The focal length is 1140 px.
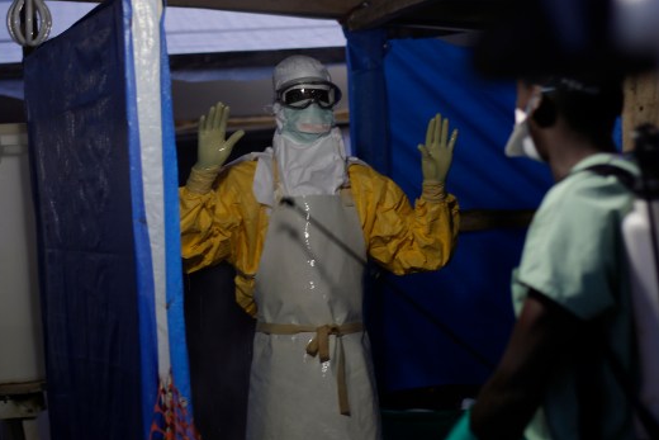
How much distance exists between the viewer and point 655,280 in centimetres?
180

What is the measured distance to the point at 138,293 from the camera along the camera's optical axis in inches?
125

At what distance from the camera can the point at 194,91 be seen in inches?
317

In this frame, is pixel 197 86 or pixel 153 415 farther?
pixel 197 86

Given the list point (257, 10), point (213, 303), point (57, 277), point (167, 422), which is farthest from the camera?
point (213, 303)

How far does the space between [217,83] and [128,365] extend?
16.3 ft

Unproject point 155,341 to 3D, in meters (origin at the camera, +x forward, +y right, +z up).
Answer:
(3.15, -0.48, -0.34)

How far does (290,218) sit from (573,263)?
2.67 metres

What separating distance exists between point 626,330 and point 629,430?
177mm

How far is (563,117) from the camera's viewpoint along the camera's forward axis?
6.74ft

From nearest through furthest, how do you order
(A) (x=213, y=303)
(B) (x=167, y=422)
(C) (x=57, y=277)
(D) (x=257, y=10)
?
(B) (x=167, y=422), (C) (x=57, y=277), (D) (x=257, y=10), (A) (x=213, y=303)

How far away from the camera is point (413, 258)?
467 centimetres

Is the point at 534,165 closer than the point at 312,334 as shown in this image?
No

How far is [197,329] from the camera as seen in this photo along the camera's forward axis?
22.9 ft

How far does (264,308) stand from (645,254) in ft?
9.24

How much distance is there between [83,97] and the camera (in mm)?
3596

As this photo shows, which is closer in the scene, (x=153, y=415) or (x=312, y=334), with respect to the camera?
(x=153, y=415)

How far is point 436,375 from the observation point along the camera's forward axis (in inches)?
239

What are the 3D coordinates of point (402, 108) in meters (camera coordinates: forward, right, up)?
(6.02, 0.39, 0.59)

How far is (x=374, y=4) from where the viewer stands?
5.75 meters

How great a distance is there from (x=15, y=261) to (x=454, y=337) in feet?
8.06

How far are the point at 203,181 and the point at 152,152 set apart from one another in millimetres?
1267

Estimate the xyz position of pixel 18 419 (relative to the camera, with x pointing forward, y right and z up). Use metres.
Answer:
(4.40, -1.20, -0.77)
